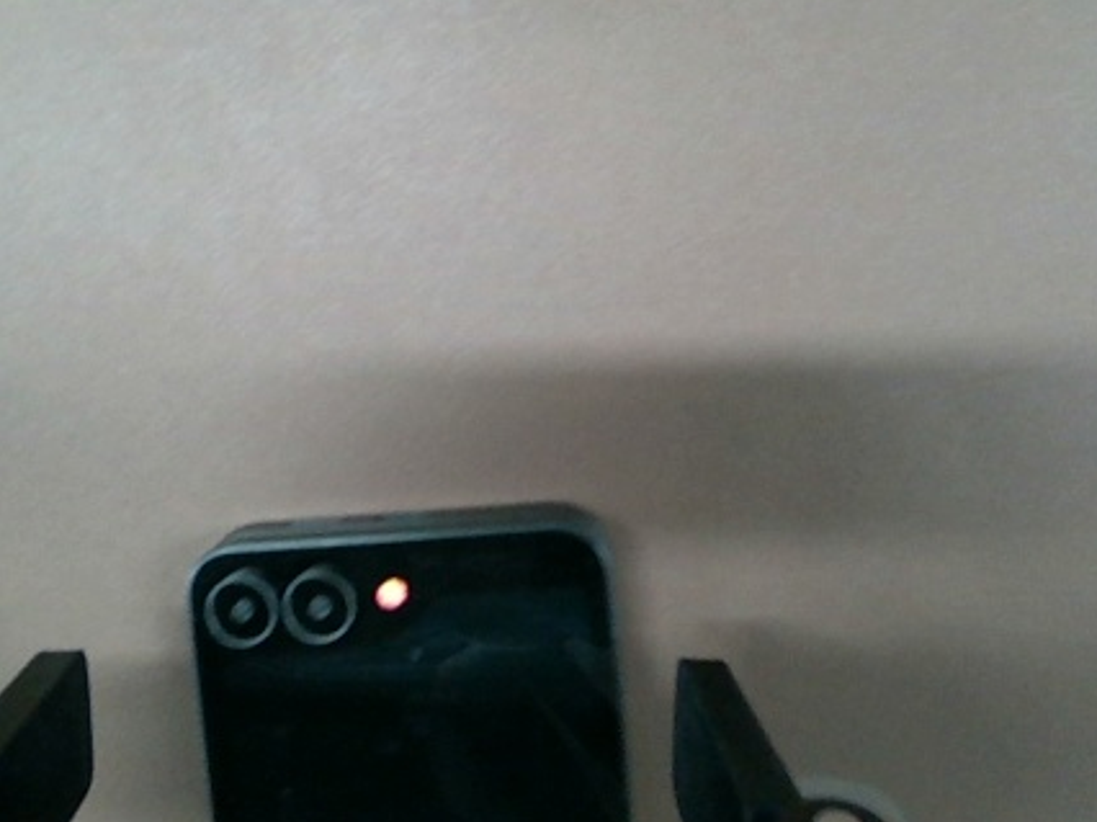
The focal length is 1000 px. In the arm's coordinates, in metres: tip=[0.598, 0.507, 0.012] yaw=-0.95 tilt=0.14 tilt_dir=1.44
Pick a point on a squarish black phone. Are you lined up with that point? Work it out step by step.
Squarish black phone: pixel (413, 717)
Where the gripper would land: (395, 674)
Gap right in the picture ≈ 0.003 m
Gap up in the picture ≈ -0.007 m
Picture right, in the arm's axes = (cos(yaw), sin(yaw)) = (cos(-0.95), sin(-0.95)) = (0.582, -0.813)
Picture up, in the arm's axes = (-sin(yaw), cos(yaw)) = (0.813, 0.582)
Move = gap right × picture right + gap up × picture up = 0.003 × (0.582, -0.813) + (-0.007) × (0.813, 0.582) = (-0.004, -0.007) m
Goal = tip + move = (0.598, 0.507) + (-0.004, -0.007) = (0.594, 0.500) m
Length of the move = √((-0.004)² + (-0.007)²) = 0.008 m
Lined up (within 0.02 m)? 0.008 < 0.02, so yes
